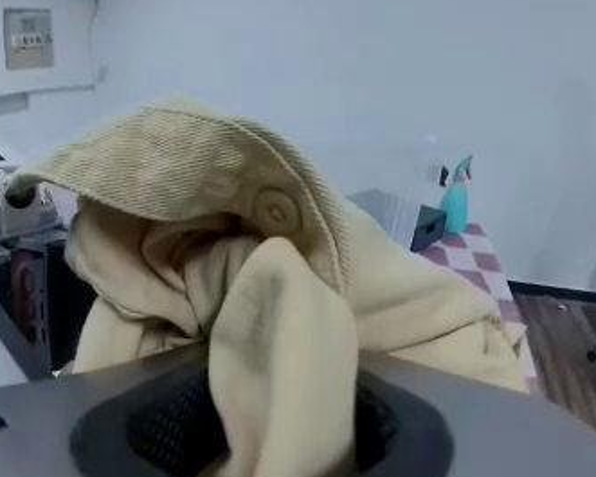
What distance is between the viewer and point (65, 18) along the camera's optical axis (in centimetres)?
146.4

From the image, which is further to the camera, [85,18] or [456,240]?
[85,18]

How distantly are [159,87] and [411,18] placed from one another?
1868mm

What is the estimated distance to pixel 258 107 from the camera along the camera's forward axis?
1645mm

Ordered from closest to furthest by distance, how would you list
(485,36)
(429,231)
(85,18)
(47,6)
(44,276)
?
(44,276) → (429,231) → (485,36) → (47,6) → (85,18)

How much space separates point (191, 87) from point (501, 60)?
1983 millimetres

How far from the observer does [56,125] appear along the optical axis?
5.814ft

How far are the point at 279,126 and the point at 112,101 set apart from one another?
176.8 cm

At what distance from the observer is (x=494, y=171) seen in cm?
133.7

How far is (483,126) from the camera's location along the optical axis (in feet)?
4.116

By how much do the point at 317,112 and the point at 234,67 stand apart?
66.0 centimetres

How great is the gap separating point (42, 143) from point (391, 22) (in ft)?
9.330

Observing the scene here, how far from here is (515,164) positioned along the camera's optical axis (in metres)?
1.272

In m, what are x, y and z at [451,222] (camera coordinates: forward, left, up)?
(0.677, -0.403, 0.036)

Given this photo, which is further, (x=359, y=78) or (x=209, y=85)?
(x=209, y=85)

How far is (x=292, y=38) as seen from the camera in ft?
4.506

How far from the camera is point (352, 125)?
1501 mm

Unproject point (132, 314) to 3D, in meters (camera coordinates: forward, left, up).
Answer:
(0.094, 0.063, -0.031)

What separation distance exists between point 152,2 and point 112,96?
957 millimetres

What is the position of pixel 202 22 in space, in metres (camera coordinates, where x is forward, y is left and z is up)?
(1.478, 0.643, 1.505)

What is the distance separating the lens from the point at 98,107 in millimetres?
2085

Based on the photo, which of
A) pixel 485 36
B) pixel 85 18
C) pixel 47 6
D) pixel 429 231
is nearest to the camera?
pixel 429 231

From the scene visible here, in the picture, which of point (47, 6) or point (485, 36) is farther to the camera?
point (47, 6)
